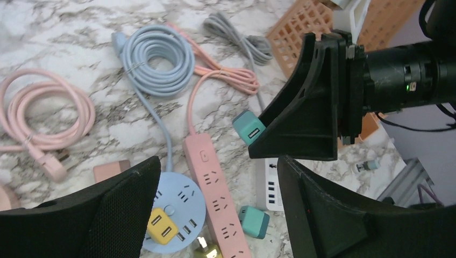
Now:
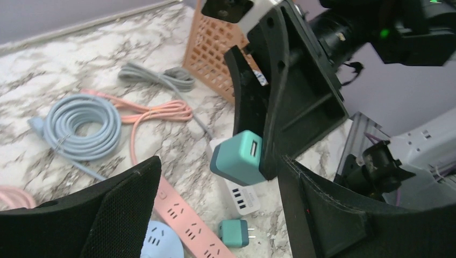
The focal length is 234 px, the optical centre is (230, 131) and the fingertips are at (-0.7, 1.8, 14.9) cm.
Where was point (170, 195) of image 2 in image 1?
[211, 161]
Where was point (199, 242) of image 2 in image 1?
[221, 216]
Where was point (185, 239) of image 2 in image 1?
[210, 208]
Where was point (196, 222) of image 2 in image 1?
[225, 197]
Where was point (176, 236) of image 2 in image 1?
[203, 201]
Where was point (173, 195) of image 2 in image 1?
[213, 161]
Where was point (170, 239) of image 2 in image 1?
[197, 202]
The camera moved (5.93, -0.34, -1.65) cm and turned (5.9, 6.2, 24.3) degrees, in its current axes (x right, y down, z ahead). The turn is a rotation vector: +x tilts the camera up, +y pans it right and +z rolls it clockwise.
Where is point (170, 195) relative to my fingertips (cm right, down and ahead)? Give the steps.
Match in image 1: (211, 161)
Lens distortion: small
With the camera's turn undone = (211, 161) rotated by (-5.9, -6.2, -24.3) degrees = (205, 196)
Shift in x = 205 - 170 = 35 px
Pixels from centre = 205 - 230 = -25 px
Depth = (focal length * move right - pixels from centre * move ahead) / shift = (234 * 5.93 - (-25) * (-1.65)) / 35 = (1387.62 - 41.25) / 35 = 1346.37 / 35 = 38.5 cm
Right of the camera = (x - centre x) * depth / focal length = (170 - 230) * 38.5 / 234 = -9.9 cm
Down from the camera = (y - centre y) * depth / focal length = (195 - 131) * 38.5 / 234 = 10.5 cm
From the fingertips = (right, down, depth) - fingertips = (-9.9, 10.5, 38.5) - (-0.7, 1.8, 14.9) = (-9.2, 8.7, 23.6) cm
Would closing now pinch that exact spot? no
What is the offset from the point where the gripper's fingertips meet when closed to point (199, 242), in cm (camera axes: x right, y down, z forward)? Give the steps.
Match in image 1: (221, 216)
Lens distortion: small
With the camera's turn undone = (221, 216) rotated by (-5.9, -6.2, -24.3) degrees = (238, 245)
Shift in x = 238 - 199 = 39 px
Pixels from centre = 238 - 230 = 8 px
Depth = (focal length * move right - pixels from centre * move ahead) / shift = (234 * 5.93 - 8 * (-1.65)) / 39 = (1387.62 - (-13.2)) / 39 = 1400.82 / 39 = 35.9 cm
Right of the camera = (x - centre x) * depth / focal length = (199 - 230) * 35.9 / 234 = -4.8 cm
Down from the camera = (y - centre y) * depth / focal length = (242 - 131) * 35.9 / 234 = 17.0 cm
From the fingertips = (right, down, depth) - fingertips = (-4.8, 17.0, 35.9) - (-0.7, 1.8, 14.9) = (-4.1, 15.2, 21.0) cm
Would closing now pinch that exact spot? no
